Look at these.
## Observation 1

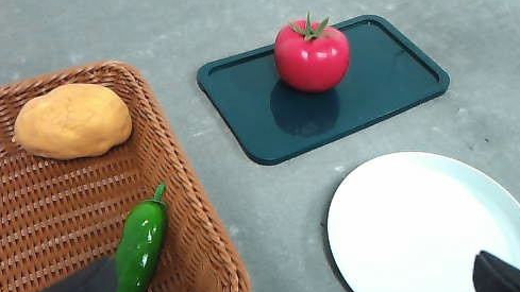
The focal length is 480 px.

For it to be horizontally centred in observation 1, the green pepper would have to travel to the right.
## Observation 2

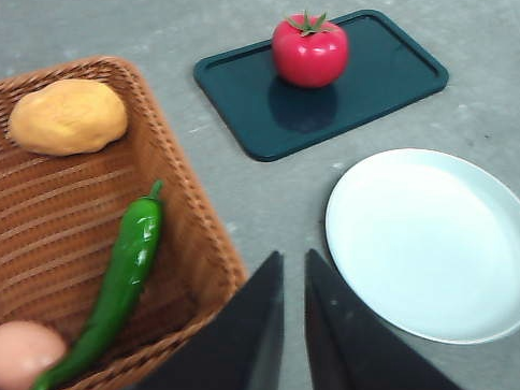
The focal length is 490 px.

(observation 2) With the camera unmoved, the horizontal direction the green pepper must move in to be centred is right.
